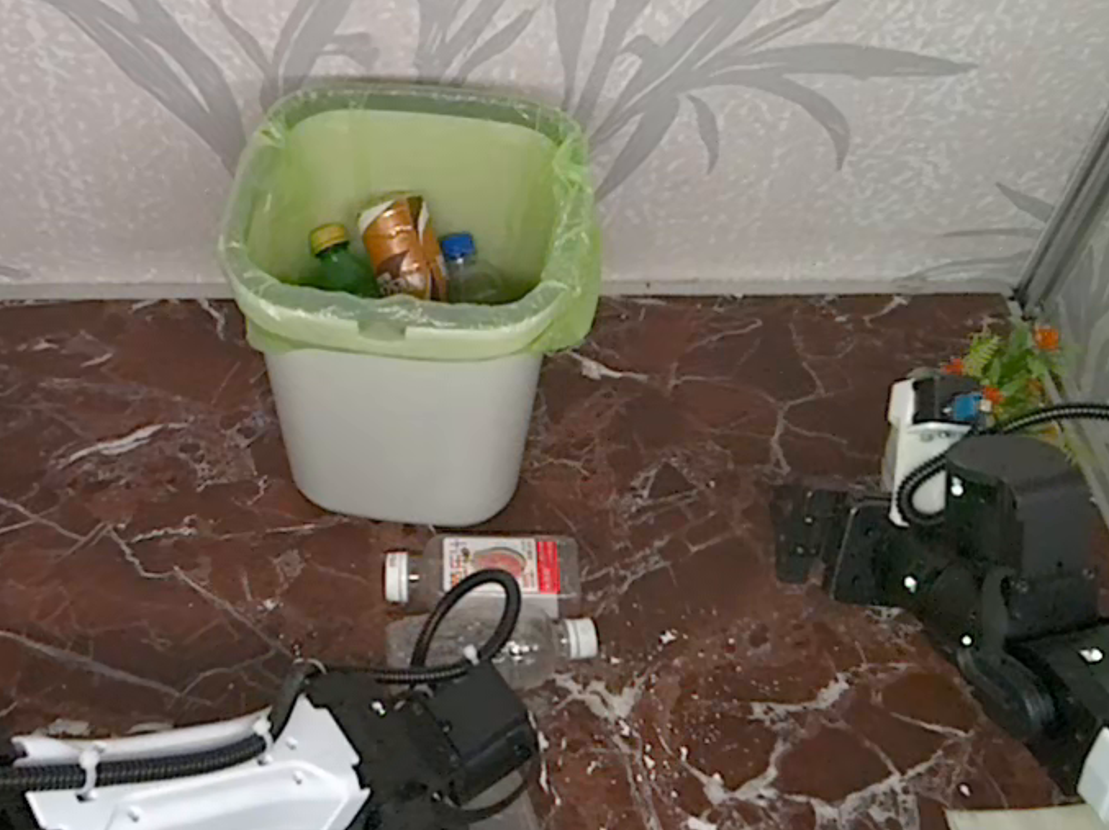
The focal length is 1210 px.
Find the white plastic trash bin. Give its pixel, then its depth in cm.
(377, 441), 98.2 cm
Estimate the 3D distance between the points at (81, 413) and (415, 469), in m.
0.345
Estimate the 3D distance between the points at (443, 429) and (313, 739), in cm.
41.5
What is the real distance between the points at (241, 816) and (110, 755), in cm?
7.4
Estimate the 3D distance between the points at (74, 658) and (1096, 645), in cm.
73.0
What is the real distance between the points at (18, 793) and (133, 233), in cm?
83.5
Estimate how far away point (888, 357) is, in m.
1.194
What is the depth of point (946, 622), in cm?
66.1
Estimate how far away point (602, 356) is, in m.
1.190
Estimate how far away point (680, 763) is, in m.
0.920
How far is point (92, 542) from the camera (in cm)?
105.2
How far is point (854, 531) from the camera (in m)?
0.726
